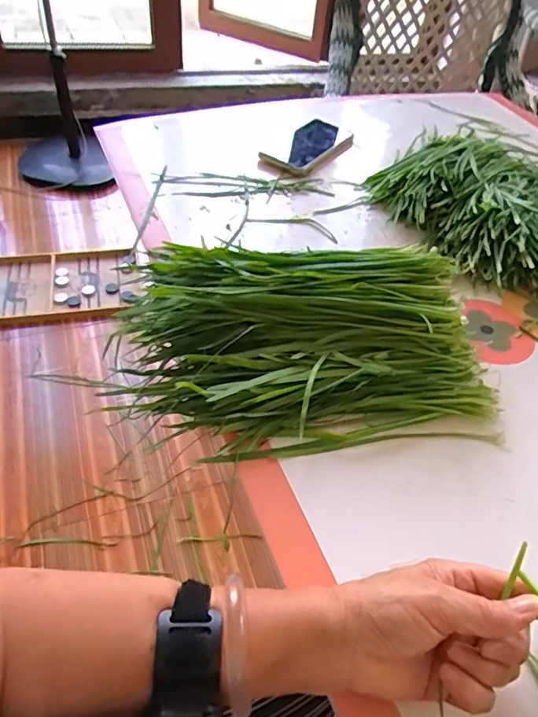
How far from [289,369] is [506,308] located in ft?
0.96

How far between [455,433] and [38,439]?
1.09m

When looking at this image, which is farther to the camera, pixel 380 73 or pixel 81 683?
pixel 380 73

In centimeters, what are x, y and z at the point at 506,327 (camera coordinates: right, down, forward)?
(25.9, -3.4, 54.4)

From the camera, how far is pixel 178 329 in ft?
1.53

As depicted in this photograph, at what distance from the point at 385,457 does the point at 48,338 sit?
1232 mm

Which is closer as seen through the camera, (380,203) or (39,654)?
(39,654)

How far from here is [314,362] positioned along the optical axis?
0.44 metres

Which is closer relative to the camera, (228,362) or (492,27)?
(228,362)

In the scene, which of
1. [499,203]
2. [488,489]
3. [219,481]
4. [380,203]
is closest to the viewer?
[488,489]

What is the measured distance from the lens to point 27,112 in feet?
7.17

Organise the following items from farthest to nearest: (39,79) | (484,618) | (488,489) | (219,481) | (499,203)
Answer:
(39,79) > (219,481) > (499,203) > (488,489) > (484,618)

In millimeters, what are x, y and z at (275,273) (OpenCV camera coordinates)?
(6, -80, 468)

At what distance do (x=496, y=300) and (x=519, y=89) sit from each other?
115.4 cm

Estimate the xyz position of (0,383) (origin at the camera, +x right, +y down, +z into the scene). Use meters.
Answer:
(-0.697, 0.064, 1.292)

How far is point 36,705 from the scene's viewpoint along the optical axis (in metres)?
0.24

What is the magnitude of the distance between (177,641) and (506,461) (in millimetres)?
317

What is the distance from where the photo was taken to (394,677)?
0.29 metres

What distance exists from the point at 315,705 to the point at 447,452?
28.9cm

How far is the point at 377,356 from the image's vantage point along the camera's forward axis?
17.35 inches

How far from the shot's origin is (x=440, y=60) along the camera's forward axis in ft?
5.06

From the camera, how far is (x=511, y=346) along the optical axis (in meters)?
0.52

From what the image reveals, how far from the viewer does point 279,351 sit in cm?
44.4
